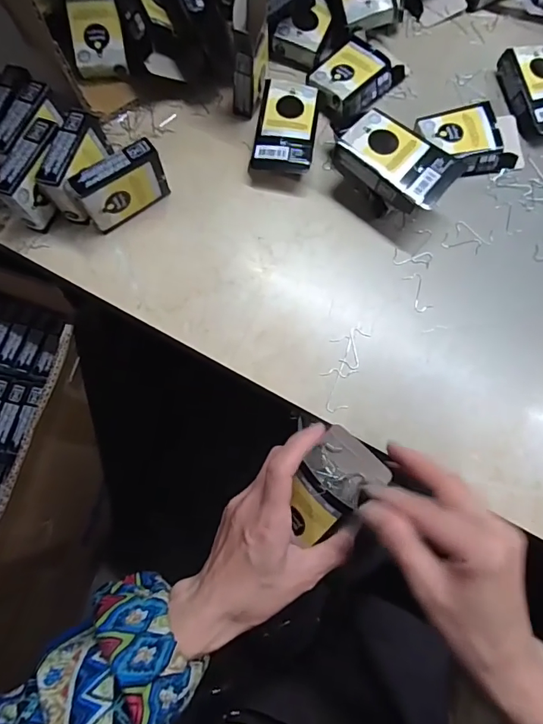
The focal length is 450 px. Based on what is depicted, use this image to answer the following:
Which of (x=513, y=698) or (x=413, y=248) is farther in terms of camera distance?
(x=413, y=248)

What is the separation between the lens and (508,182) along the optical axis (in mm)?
416

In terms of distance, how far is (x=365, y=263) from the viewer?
39.6 cm

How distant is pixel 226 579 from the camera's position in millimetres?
301

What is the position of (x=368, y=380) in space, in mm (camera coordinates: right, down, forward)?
(81, 16, 366)

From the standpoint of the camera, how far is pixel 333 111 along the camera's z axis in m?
0.428

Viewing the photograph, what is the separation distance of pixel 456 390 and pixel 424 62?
1.136ft

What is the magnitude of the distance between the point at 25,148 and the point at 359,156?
10.58 inches

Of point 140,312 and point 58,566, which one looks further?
point 58,566

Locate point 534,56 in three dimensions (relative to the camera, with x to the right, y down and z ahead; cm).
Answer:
(26.1, -30.2, 43.0)

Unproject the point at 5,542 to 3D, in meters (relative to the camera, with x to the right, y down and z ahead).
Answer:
(-0.237, 0.162, 0.411)

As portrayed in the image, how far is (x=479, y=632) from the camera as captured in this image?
24.1cm

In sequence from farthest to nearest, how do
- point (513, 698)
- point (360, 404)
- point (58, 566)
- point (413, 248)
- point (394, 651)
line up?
point (58, 566), point (394, 651), point (413, 248), point (360, 404), point (513, 698)

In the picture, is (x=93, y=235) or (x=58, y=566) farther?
(x=58, y=566)

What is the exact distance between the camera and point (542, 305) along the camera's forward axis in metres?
0.380

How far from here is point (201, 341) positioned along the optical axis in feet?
1.238

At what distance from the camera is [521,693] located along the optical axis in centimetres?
23.8

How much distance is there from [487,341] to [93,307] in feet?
1.257

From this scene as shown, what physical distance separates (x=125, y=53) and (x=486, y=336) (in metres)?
0.423

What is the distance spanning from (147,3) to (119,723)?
55.6 centimetres

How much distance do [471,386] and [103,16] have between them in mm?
472

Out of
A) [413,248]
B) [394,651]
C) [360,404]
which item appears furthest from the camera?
[394,651]

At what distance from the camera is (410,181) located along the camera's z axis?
37.1cm
